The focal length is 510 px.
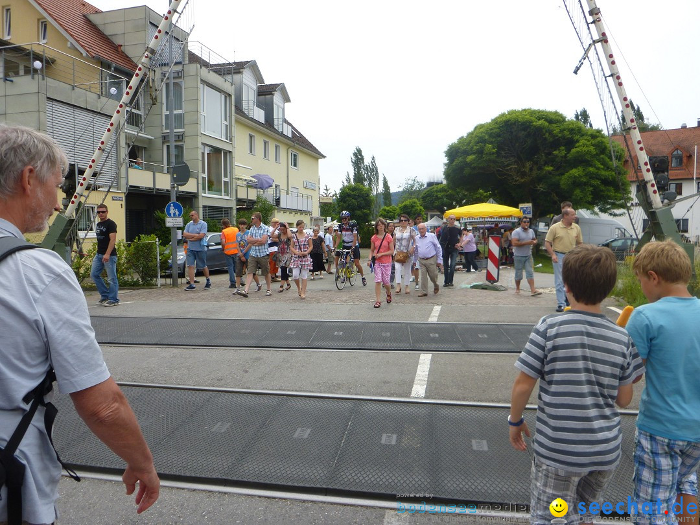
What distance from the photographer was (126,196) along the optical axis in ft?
78.3

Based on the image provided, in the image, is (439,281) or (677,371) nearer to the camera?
(677,371)

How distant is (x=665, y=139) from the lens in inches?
2217

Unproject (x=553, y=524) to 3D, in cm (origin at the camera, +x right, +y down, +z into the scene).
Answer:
(88, 114, 220)

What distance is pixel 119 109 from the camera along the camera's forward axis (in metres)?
10.9

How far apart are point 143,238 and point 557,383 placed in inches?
532

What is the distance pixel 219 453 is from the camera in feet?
12.0

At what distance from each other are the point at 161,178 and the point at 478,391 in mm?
22873

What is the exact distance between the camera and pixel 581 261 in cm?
225

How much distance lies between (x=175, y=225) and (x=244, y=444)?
11.1 metres

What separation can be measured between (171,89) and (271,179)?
18.4 meters

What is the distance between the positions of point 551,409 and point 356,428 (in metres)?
2.15

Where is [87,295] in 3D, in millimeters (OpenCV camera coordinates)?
(-6217, 792, 11992)

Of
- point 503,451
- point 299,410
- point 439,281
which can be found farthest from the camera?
point 439,281

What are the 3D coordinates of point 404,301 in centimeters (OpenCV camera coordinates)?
(120, 86, 1107)

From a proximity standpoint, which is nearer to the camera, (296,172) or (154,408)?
(154,408)

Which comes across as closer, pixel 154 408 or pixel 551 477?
pixel 551 477

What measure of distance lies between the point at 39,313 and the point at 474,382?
15.0ft

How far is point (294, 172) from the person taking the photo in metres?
42.2

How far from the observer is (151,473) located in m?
1.74

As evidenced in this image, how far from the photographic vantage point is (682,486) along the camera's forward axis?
234 cm

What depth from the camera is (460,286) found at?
14109mm

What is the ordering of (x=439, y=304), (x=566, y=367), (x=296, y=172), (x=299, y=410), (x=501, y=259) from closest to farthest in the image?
(x=566, y=367) < (x=299, y=410) < (x=439, y=304) < (x=501, y=259) < (x=296, y=172)
